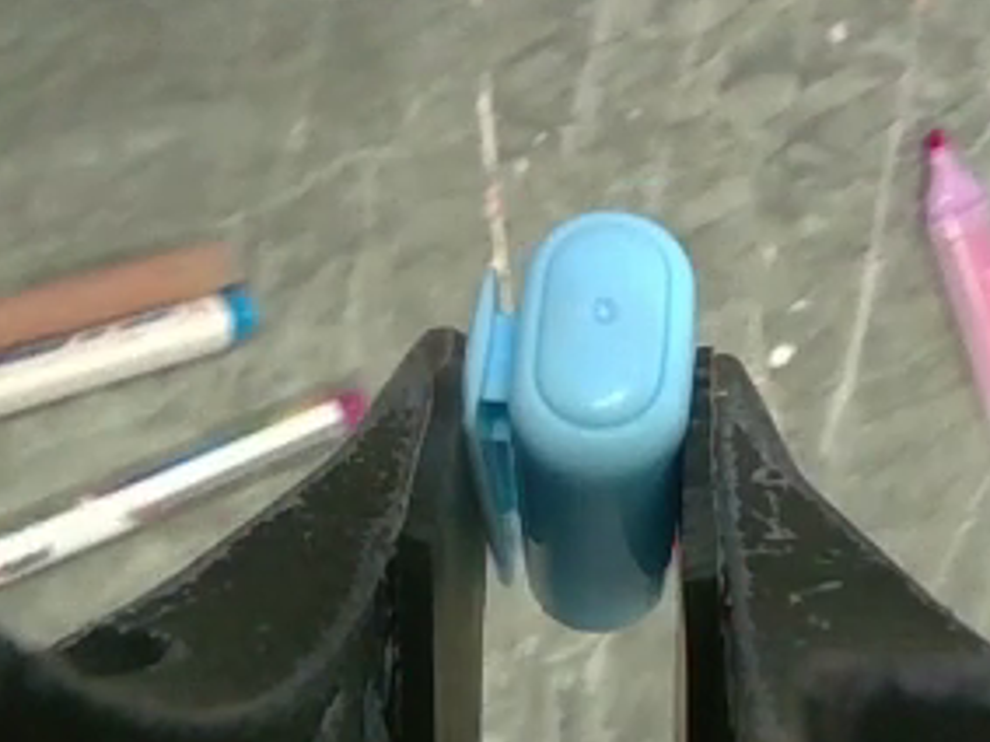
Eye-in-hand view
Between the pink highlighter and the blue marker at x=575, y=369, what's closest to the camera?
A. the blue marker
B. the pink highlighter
A
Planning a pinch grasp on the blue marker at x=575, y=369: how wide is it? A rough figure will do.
2cm
